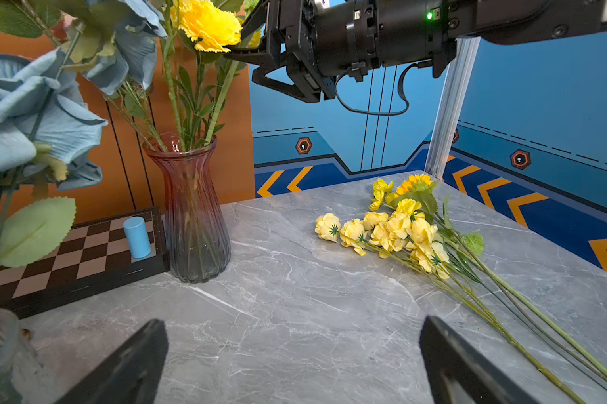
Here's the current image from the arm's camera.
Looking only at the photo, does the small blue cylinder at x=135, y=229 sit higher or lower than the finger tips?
higher
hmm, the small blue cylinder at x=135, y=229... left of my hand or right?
left
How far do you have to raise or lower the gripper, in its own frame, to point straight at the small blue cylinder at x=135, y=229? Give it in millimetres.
down: 160
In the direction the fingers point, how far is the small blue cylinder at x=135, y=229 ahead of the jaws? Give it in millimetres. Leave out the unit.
274
